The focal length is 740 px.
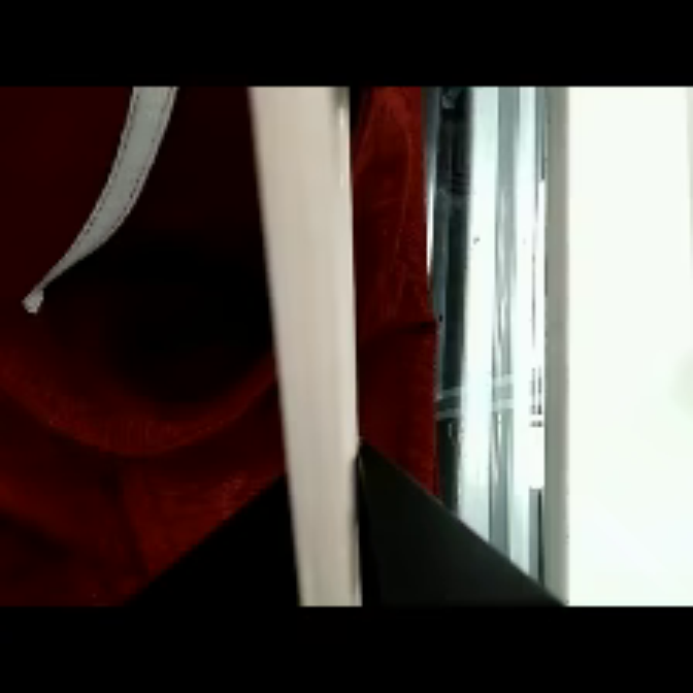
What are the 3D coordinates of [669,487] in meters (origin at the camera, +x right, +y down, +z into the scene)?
(0.139, 0.052, 0.299)

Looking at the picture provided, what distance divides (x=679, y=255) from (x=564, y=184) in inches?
2.31

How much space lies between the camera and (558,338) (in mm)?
301

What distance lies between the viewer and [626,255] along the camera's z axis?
0.313 metres

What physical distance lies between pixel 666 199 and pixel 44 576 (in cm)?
28.5

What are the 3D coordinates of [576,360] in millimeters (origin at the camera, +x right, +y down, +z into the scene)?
(102, 1, 301)

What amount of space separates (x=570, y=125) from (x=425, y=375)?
0.143 m

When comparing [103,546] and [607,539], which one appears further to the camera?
[607,539]

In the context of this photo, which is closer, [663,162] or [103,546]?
[103,546]

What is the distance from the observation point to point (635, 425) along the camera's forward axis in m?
0.301

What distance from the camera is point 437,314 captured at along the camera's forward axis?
29.3 centimetres

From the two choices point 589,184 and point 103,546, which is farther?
point 589,184

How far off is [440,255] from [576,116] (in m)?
0.092

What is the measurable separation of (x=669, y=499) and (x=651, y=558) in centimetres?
2.5

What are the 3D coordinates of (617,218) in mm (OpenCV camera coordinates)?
(125, -59, 316)

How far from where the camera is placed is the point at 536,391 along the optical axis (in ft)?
0.969

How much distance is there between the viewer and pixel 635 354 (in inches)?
12.06

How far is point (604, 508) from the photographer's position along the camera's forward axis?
29.2 cm

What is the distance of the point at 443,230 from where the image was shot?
0.984 ft

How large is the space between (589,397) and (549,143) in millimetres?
109

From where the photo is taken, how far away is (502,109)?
315mm
